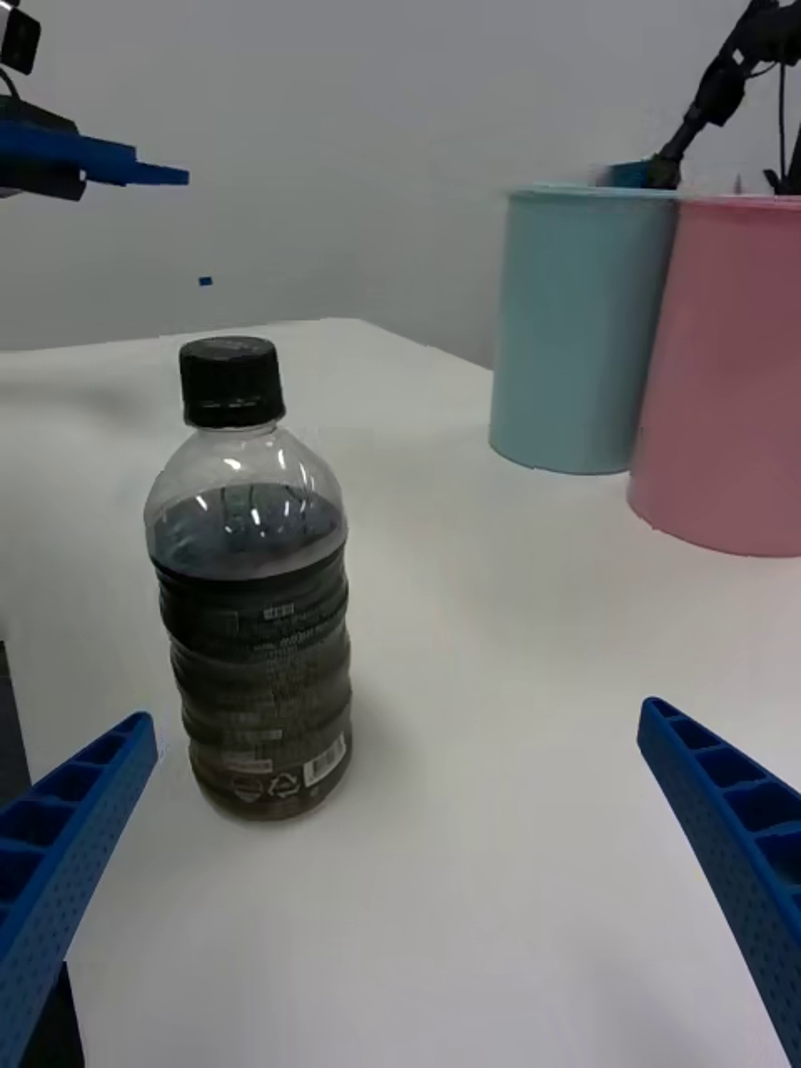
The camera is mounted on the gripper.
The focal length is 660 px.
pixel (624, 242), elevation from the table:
189 millimetres
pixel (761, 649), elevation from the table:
0 millimetres
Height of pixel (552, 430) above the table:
38 millimetres
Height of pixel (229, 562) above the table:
124 millimetres
